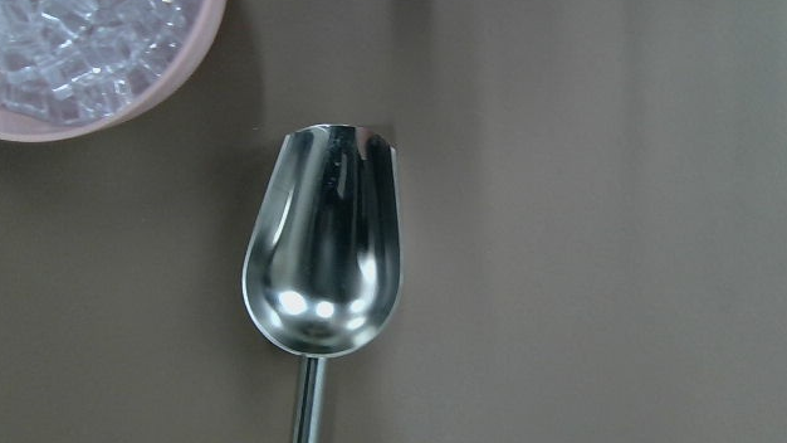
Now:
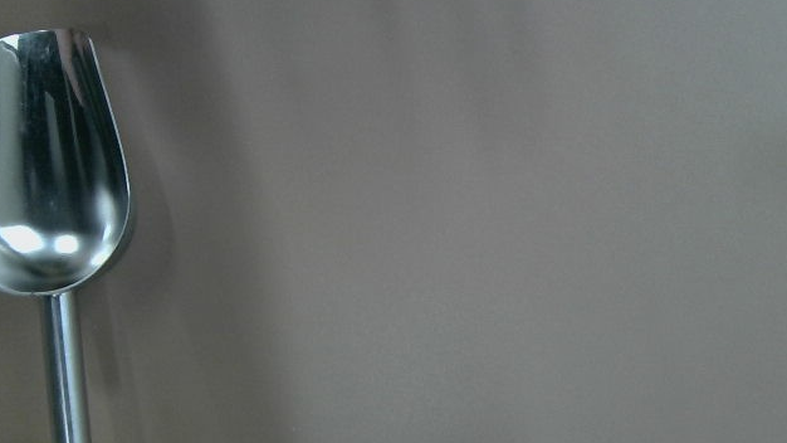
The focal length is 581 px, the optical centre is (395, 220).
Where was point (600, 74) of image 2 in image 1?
out of view
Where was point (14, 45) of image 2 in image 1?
[326, 132]
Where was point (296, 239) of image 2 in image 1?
[507, 344]
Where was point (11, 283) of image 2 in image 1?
[281, 338]
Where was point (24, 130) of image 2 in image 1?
[317, 203]
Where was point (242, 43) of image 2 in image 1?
[506, 169]
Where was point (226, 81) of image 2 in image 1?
[485, 197]
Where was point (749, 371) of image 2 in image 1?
out of view
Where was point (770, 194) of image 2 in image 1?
out of view
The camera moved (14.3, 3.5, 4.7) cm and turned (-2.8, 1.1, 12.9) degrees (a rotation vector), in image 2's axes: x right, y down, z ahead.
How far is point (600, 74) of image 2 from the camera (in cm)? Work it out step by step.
In image 1: out of view, so can't triangulate
Estimated depth ≈ 33.9 cm
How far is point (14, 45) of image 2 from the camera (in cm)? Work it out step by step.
In image 1: (326, 132)
Lens distortion: small
Without the rotation = (326, 132) rotated by (2.8, -1.1, -12.9) degrees = (293, 122)
Shift in x = 293 - 14 = 279 px
Pixels from centre = 293 - 395 = -102 px
Depth = (focal length × move right - pixels from centre × move ahead) / shift = (581 × 14.3 - (-102) × 4.7) / 279 = (8308.3 - (-479.4)) / 279 = 8787.7 / 279 = 31.5 cm
